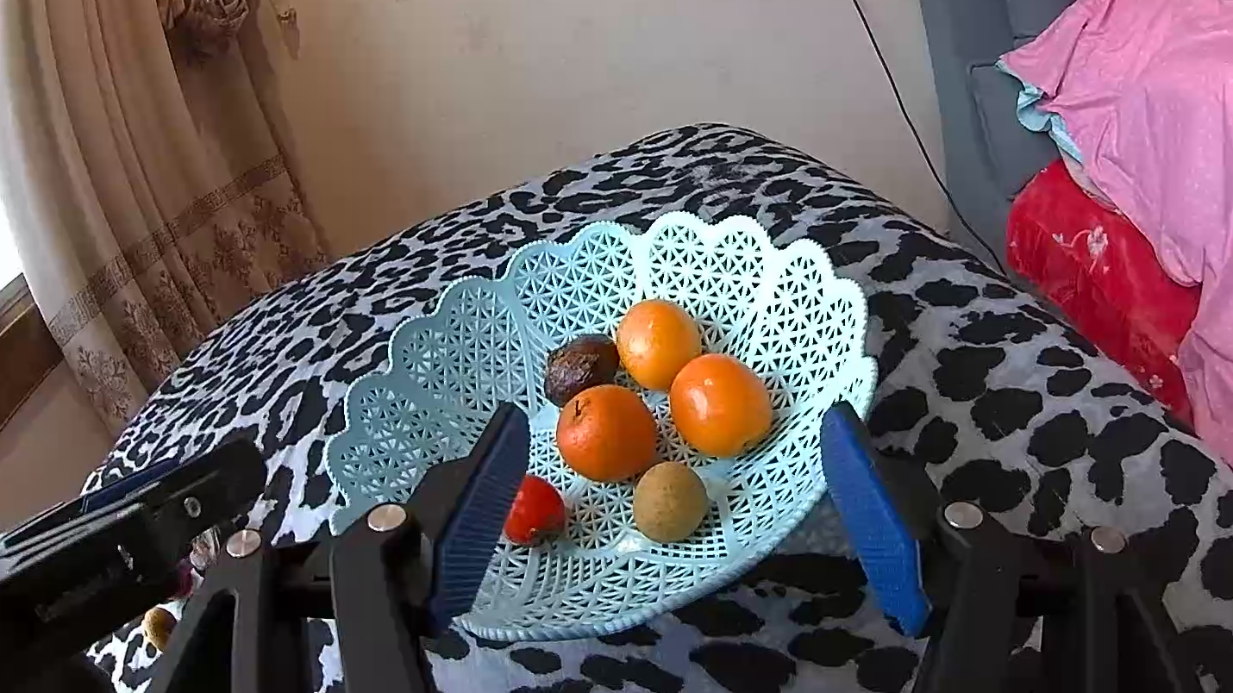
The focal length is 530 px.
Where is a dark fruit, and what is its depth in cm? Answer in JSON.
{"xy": [587, 364], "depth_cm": 23.1}
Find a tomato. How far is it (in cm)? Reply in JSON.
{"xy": [539, 511], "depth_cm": 17.5}
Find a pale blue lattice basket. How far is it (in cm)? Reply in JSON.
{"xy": [773, 309], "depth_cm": 23.2}
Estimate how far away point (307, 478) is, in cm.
24.3
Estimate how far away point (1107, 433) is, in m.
0.143
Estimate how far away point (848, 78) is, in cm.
120.3
